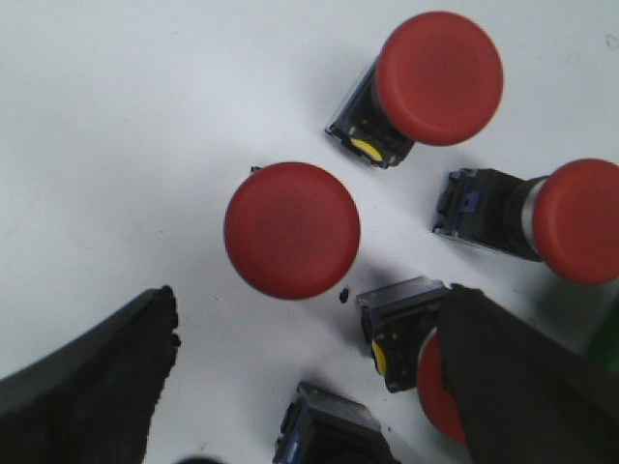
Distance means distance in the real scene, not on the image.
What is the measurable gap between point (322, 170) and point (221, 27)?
0.334ft

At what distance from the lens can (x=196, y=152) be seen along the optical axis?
0.653 ft

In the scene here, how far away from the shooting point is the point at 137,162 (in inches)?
7.69

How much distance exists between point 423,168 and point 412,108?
8.3 cm

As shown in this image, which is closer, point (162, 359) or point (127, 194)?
point (162, 359)

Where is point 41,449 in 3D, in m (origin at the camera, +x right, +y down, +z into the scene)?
(-0.036, 0.032, 0.063)

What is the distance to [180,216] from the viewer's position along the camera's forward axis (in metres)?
0.20

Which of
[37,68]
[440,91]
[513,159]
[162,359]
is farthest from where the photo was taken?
[513,159]

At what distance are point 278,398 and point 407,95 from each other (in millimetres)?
140

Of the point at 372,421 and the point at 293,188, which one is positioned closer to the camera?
the point at 293,188

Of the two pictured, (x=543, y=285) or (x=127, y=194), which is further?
(x=543, y=285)

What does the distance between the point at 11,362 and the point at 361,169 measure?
16.2cm

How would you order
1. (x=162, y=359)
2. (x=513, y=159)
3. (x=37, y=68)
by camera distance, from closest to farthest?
(x=162, y=359) → (x=37, y=68) → (x=513, y=159)

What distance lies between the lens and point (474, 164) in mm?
219

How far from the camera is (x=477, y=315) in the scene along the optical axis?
10.1cm

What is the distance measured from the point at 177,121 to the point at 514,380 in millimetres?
160

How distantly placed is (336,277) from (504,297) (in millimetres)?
124

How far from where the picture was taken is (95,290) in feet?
0.63

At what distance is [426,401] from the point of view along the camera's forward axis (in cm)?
14.0

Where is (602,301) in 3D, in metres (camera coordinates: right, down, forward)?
(0.140, 0.043, 0.229)

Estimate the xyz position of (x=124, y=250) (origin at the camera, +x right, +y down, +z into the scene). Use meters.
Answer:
(-0.076, 0.016, 0.195)

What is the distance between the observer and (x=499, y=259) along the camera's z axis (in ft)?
0.73

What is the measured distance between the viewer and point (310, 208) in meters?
0.13
